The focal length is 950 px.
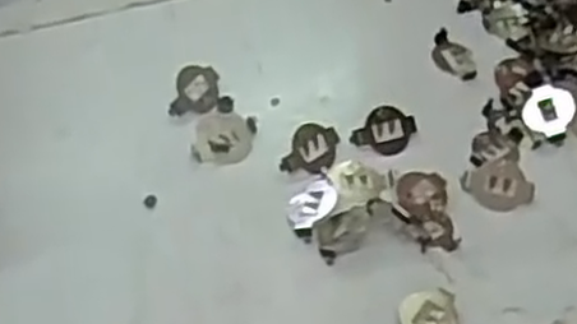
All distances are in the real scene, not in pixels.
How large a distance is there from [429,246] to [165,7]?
13.2cm

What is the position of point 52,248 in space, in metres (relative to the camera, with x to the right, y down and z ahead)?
(-0.070, 0.026, 0.279)

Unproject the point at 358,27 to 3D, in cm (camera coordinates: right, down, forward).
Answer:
(2.5, -5.0, 35.7)

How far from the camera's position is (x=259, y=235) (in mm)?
290

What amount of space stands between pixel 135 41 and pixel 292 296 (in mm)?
113

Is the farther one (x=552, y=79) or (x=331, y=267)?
(x=552, y=79)

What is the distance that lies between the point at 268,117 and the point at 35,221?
3.37 inches

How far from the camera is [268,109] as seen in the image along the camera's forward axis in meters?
0.33

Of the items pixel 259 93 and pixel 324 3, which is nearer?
pixel 259 93

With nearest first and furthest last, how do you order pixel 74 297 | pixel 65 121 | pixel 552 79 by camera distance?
pixel 74 297
pixel 65 121
pixel 552 79

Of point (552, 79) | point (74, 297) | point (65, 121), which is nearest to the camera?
point (74, 297)

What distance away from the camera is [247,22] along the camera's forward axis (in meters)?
0.35

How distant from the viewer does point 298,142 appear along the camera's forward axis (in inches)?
12.15

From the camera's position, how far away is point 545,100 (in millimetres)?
338

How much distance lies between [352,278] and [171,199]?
6.1 centimetres

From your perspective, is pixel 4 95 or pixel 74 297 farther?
pixel 4 95

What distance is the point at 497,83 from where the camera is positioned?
13.54 inches

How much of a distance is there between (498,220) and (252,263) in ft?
0.27

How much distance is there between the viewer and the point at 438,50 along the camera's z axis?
0.35m

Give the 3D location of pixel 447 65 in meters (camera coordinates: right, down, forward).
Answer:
(0.057, -0.035, 0.350)

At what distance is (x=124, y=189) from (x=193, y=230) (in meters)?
0.03

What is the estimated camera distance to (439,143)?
32.4 cm

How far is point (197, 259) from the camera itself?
0.923 feet
